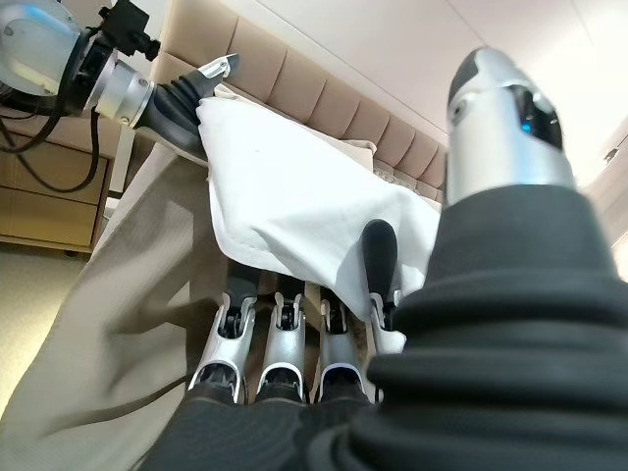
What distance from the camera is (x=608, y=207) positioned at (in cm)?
205.4

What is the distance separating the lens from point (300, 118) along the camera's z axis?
47.90 inches

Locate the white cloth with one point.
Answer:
[293, 206]

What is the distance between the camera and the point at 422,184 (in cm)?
168.4

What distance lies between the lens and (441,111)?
4.818ft
